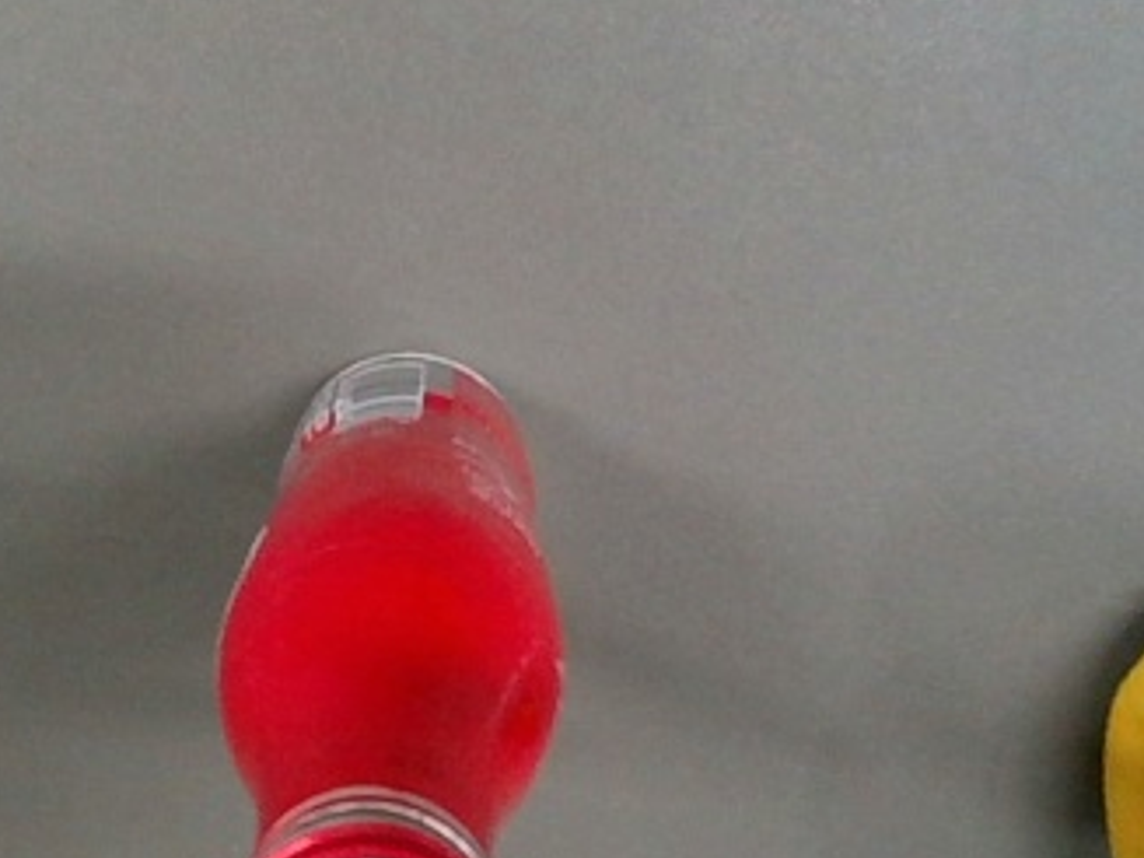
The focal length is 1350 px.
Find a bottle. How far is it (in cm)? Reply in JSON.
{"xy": [390, 628], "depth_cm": 16.9}
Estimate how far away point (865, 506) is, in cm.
30.3
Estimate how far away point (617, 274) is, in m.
0.287
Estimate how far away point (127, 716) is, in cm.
31.9
